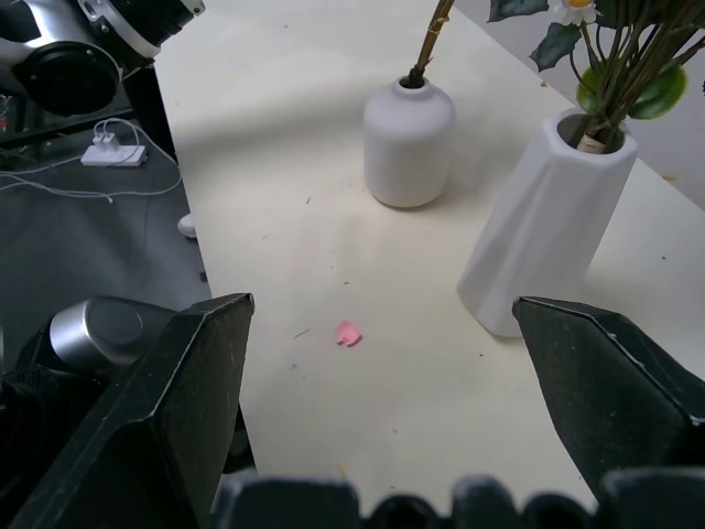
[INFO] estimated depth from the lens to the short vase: 31.4 cm
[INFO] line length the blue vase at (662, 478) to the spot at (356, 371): No blue vase visible
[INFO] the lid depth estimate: Lid not found
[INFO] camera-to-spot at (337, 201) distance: 38.0 cm
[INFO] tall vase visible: True
